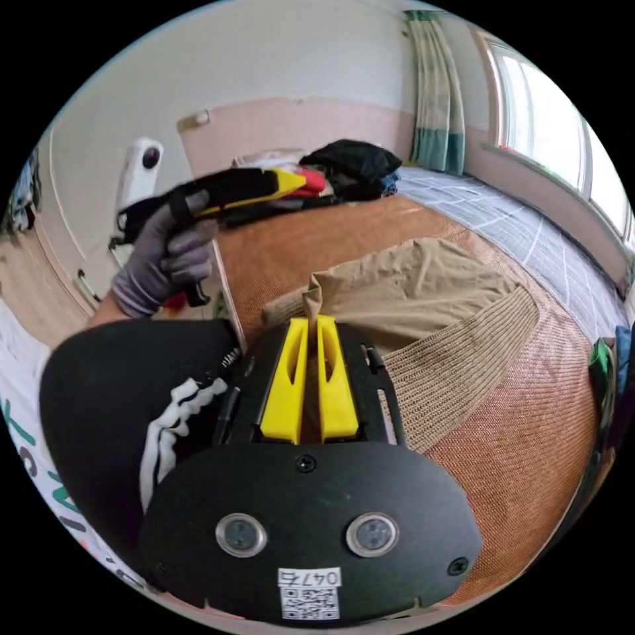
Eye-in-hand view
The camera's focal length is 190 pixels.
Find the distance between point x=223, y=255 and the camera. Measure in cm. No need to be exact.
about 52 cm
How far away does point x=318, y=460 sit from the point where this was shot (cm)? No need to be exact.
about 5 cm
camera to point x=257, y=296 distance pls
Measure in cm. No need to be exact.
about 38 cm
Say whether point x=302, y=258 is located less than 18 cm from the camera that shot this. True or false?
false
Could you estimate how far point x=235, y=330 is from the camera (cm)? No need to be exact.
about 34 cm
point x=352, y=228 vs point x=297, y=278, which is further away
point x=352, y=228
